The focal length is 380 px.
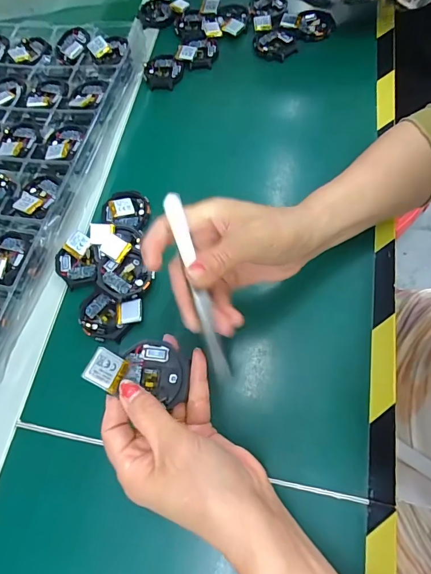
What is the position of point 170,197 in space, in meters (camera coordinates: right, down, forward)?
(-0.032, -0.062, 0.259)

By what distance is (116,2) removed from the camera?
0.54m

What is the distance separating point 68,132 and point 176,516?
0.39 metres

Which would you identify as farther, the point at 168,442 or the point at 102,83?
the point at 102,83

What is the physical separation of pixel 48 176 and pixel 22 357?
0.19m

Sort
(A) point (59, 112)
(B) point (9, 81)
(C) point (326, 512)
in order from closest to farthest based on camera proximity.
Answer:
(C) point (326, 512), (A) point (59, 112), (B) point (9, 81)

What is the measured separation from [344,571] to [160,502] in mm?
151

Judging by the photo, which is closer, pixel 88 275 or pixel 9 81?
pixel 88 275

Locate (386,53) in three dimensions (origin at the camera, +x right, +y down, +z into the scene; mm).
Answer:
(224, -307, 504)

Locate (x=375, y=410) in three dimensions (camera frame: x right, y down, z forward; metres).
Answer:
(0.125, 0.096, 0.306)

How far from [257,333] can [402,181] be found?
0.18m

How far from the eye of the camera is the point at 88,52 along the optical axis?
45.1cm

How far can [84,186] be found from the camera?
16.14 inches

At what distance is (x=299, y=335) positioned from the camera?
36.9cm

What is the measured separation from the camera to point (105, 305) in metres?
0.35

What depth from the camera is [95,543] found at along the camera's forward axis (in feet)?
0.95

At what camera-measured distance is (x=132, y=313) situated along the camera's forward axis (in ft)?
1.10

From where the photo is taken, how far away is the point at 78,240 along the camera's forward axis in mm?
370

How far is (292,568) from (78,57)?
0.54 m

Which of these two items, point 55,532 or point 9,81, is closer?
point 55,532

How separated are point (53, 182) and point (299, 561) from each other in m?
0.38

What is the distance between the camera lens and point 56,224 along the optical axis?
1.240ft

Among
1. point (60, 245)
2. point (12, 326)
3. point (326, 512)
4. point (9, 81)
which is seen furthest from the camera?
point (9, 81)
